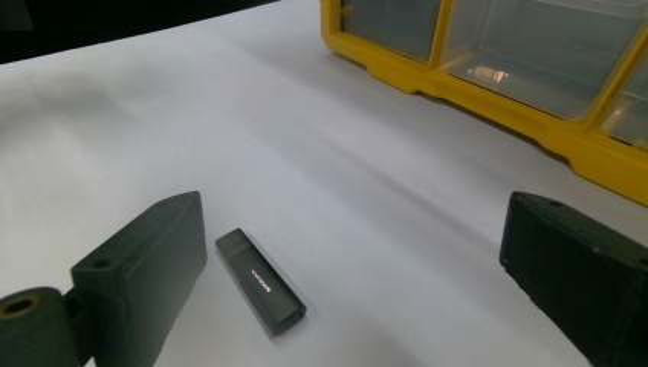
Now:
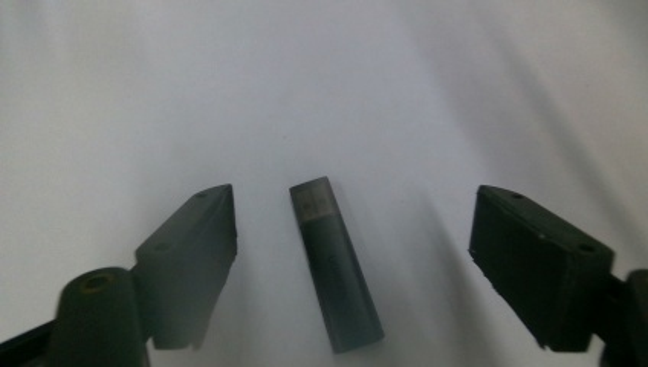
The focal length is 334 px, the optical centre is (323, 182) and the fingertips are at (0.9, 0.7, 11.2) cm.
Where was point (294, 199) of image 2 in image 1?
[219, 247]
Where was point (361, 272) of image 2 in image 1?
[279, 275]
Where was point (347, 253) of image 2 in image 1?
[266, 265]
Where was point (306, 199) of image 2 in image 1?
[228, 243]
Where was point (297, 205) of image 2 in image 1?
[222, 249]
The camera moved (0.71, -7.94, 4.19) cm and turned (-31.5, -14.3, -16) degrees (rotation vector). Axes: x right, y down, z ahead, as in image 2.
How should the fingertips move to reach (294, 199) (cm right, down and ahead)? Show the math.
In image 1: (219, 247)
Lens distortion: small
With the camera's turn undone = (219, 247) rotated by (31.5, 14.3, 16) degrees = (315, 39)
Parallax in y = 39 - 199 = -160 px
Pixels from centre = 39 - 182 = -143 px
Depth = (focal length * move down - pixels from centre * move ahead) / parallax = (334 * (-7.94) - (-143) * 4.19) / (-160) = (-2651.96 - (-599.17)) / (-160) = -2052.79 / (-160) = 12.8 cm
Right of the camera = (x - centre x) * depth / focal length = (294 - 323) * 12.8 / 334 = -1.1 cm
Down from the camera = (y - centre y) * depth / focal length = (199 - 182) * 12.8 / 334 = 0.7 cm
Offset = (right, down, depth) - fingertips = (-1.1, 0.7, 12.8) - (0.9, 0.7, 11.2) = (-2.0, 0.0, 1.6) cm
Between the fingers? maybe
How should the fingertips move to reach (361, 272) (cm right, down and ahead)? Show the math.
In image 1: (279, 275)
Lens distortion: small
With the camera's turn undone = (279, 275) rotated by (31.5, 14.3, 16) degrees = (366, 84)
Parallax in y = 84 - 272 = -188 px
Pixels from centre = 84 - 182 = -98 px
Depth = (focal length * move down - pixels from centre * move ahead) / parallax = (334 * (-7.94) - (-98) * 4.19) / (-188) = (-2651.96 - (-410.62)) / (-188) = -2241.34 / (-188) = 11.9 cm
Right of the camera = (x - centre x) * depth / focal length = (361 - 323) * 11.9 / 334 = 1.4 cm
Down from the camera = (y - centre y) * depth / focal length = (272 - 182) * 11.9 / 334 = 3.2 cm
Offset = (right, down, depth) - fingertips = (1.4, 3.2, 11.9) - (0.9, 0.7, 11.2) = (0.5, 2.5, 0.7) cm
Between the fingers? no
